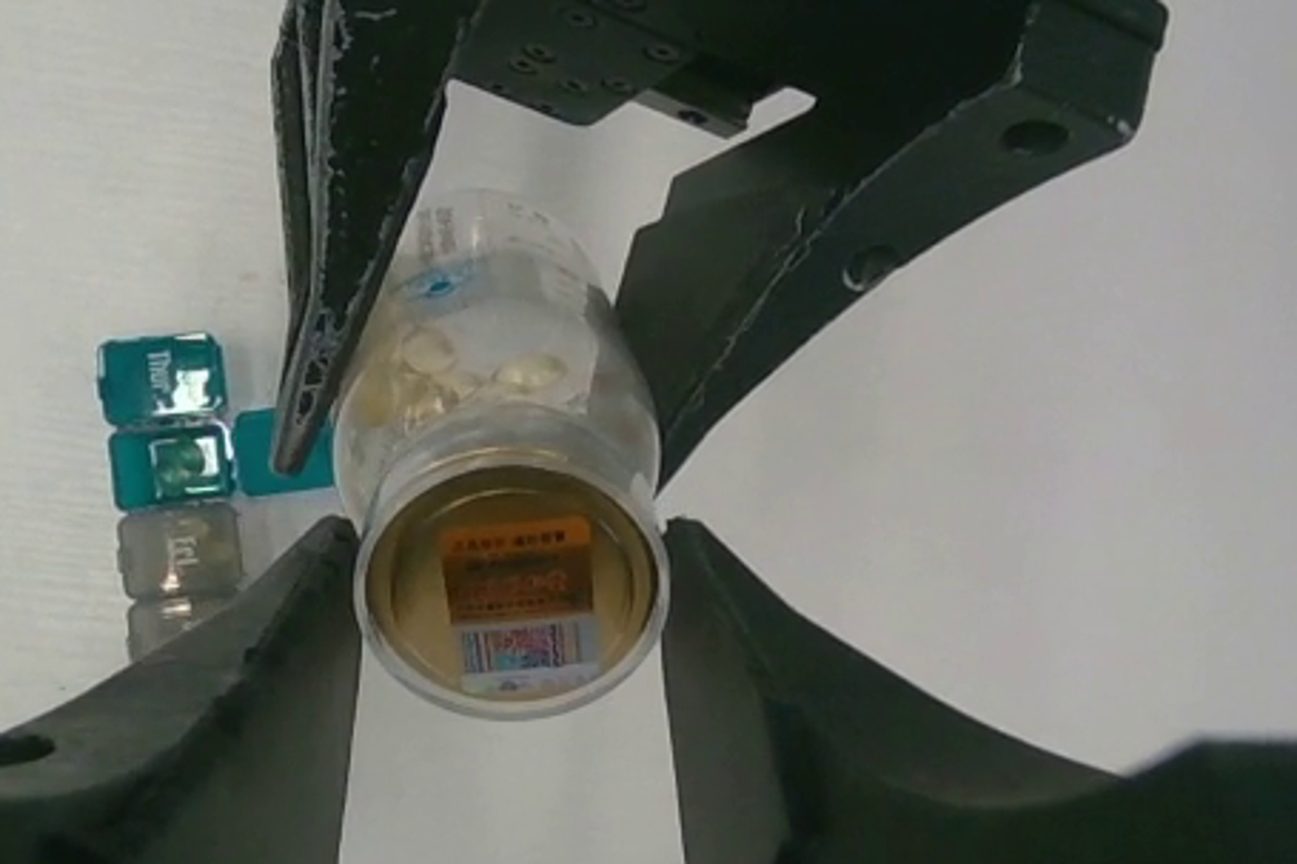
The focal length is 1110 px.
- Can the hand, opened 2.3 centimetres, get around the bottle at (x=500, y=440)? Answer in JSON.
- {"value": false}
